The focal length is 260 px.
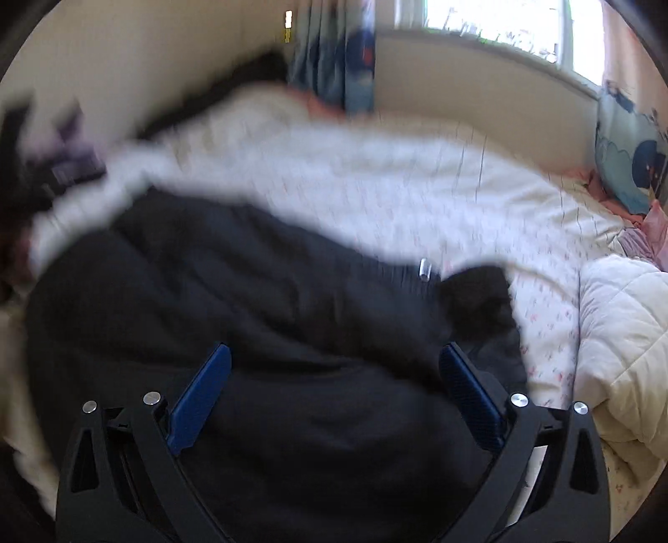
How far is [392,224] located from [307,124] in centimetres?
50.3

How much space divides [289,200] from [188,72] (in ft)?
2.70

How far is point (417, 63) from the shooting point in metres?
0.58

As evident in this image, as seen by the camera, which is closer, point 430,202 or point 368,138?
point 430,202

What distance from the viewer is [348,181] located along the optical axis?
0.47 m

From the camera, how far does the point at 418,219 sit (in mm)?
375

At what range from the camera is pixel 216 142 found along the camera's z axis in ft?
1.88

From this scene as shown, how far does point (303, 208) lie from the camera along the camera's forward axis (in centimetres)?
41.6

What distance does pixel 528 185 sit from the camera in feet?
1.39

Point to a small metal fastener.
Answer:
[424,269]

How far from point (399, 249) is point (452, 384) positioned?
0.867 ft

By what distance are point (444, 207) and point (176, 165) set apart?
2.100 ft

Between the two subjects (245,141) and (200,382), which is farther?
(245,141)

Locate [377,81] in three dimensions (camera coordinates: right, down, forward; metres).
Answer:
(0.151, -0.628, 0.672)

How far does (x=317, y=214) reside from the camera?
40.3 cm

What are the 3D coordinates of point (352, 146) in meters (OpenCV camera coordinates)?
(0.048, -0.294, 0.559)

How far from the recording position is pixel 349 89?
0.65 m

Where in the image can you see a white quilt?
(617, 334)

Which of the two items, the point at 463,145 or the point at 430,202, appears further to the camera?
the point at 463,145
